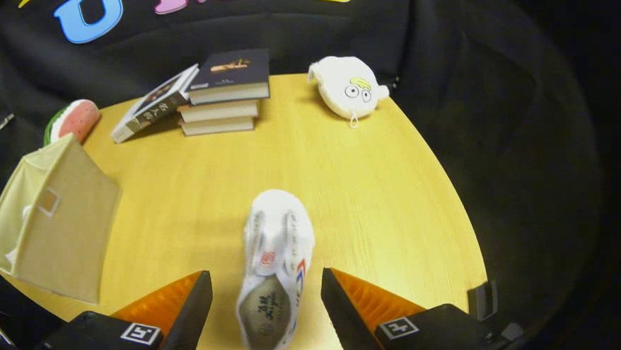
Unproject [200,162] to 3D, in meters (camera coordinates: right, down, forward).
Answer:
(-0.205, -0.029, 0.401)

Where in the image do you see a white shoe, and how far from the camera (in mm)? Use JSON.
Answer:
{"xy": [275, 271], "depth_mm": 201}

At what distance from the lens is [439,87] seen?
2.389 feet

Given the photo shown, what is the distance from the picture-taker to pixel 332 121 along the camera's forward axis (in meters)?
0.496

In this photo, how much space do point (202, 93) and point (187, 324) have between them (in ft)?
1.424

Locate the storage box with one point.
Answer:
(52, 221)

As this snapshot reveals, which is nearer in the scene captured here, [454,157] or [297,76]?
[297,76]

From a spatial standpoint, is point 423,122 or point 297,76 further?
point 423,122

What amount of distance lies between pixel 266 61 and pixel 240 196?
366 millimetres

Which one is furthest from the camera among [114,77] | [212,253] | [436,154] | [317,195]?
[436,154]

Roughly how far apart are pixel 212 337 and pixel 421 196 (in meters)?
0.391

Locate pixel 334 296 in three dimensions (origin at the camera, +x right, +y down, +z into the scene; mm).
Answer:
(17, 80, 118)

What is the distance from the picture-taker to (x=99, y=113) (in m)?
0.521

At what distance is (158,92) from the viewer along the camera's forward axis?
1.482ft

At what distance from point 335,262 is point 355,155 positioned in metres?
0.226

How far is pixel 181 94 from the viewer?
0.382m

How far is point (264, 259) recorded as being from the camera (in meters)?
0.213

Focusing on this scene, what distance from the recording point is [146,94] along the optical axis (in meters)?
0.663

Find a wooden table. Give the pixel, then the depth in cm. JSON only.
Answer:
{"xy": [373, 203], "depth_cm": 35.1}

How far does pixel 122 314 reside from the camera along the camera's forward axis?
0.061 m
